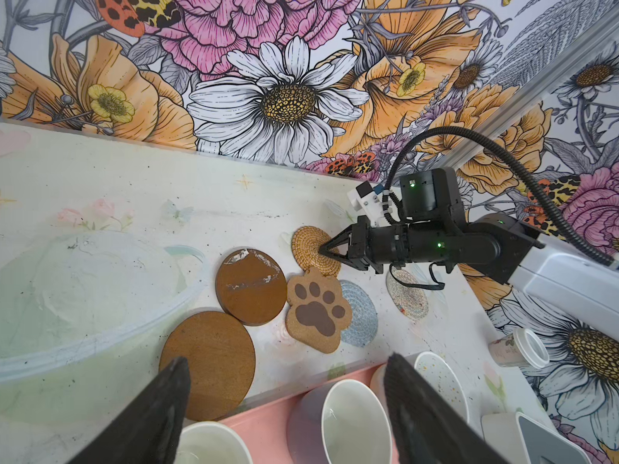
the point at (569, 173) vs the point at (248, 17) farther:
the point at (569, 173)
the point at (488, 81) → the point at (94, 43) length:
74.8 centimetres
lens-to-point at (488, 81) distance:
61.2 centimetres
farther target (the point at (47, 181), the point at (62, 344)):
the point at (47, 181)
camera range to the point at (238, 295):
36.2 centimetres
the point at (238, 295) ↔ the point at (47, 181) distance:
28.3 centimetres
